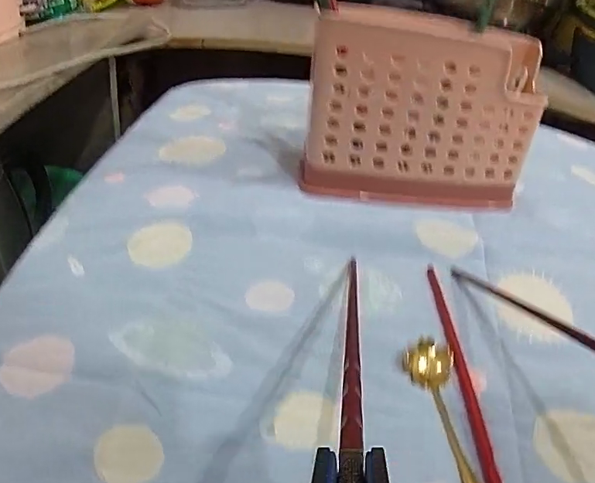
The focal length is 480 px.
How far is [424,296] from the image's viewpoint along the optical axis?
29.7cm

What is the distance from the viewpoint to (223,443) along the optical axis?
20.7 cm

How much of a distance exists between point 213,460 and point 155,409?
0.137 feet

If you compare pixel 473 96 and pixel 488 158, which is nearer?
pixel 473 96

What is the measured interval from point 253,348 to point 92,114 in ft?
1.971

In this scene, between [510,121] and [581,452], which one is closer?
[581,452]

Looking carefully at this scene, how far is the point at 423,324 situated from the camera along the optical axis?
27.6cm

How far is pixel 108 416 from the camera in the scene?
214 mm

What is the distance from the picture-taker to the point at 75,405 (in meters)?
0.217

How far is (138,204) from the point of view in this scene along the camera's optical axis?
0.360m

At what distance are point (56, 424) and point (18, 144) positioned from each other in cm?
54.0

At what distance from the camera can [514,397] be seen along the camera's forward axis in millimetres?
236

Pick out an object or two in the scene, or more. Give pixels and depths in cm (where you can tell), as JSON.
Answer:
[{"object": "dark red chopstick", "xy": [351, 377]}, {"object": "gold flower-headed spoon", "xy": [446, 423], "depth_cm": 22.2}, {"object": "pink perforated utensil basket", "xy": [415, 126], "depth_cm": 34.4}, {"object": "blue planet-print cloth", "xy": [164, 331], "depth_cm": 26.0}, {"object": "counter", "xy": [210, 29], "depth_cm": 68.0}]

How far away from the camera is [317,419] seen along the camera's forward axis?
0.726ft

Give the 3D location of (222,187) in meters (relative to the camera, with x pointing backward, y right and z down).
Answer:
(-0.384, -0.061, -0.045)

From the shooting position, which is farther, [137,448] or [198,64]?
[198,64]

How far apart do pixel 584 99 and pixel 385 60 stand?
1.868 feet

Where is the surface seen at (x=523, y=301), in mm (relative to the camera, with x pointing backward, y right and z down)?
(-298, 154, 37)
